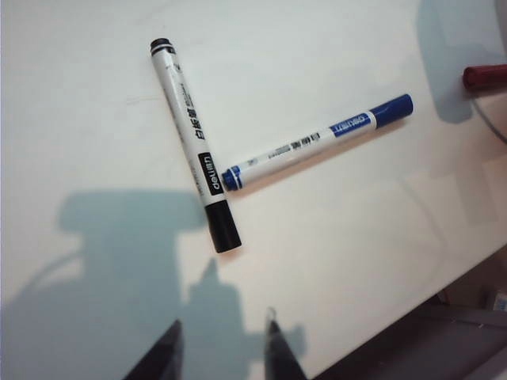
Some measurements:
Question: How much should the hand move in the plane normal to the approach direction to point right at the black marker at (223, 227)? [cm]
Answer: Move the gripper 1.5 cm to the left and 4.8 cm down.

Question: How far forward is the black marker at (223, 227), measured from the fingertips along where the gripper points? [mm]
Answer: Approx. 118 mm.

